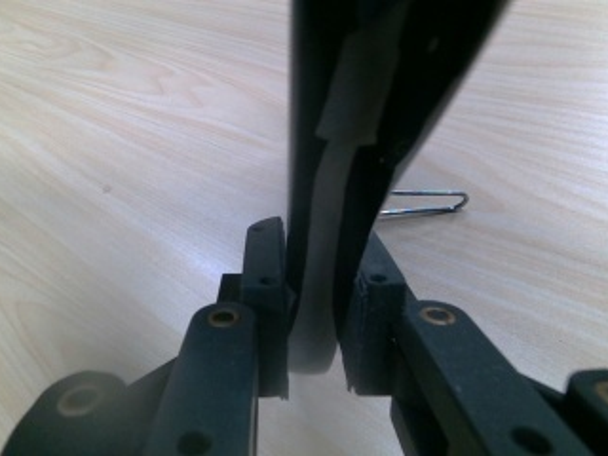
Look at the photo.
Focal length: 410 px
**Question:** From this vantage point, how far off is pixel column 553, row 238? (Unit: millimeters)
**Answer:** 193 mm.

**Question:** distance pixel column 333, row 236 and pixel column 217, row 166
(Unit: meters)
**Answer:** 0.192 m.

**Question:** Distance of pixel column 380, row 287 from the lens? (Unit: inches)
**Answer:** 3.0 in.

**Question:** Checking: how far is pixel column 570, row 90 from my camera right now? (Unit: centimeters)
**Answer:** 24.5 cm.

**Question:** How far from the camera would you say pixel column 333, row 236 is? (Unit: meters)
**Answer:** 0.070 m.

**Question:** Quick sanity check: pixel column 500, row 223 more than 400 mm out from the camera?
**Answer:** No.

